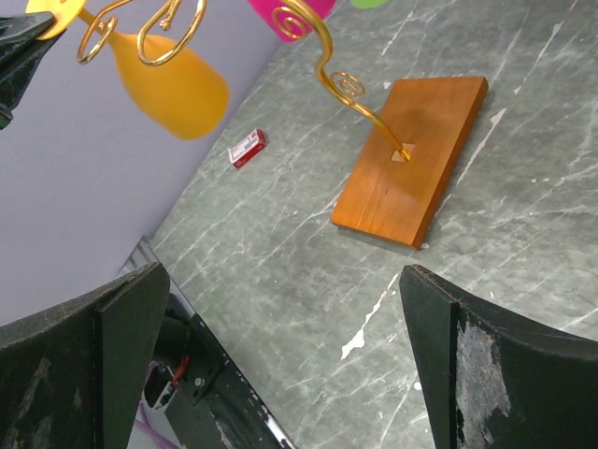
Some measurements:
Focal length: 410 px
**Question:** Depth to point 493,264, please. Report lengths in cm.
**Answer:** 38.2

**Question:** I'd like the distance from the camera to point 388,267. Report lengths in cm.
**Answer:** 45.0

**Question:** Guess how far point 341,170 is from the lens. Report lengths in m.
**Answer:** 0.556

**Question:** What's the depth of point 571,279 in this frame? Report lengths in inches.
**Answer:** 13.3

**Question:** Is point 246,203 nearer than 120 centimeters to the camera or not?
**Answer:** Yes

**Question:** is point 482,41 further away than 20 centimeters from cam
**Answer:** Yes

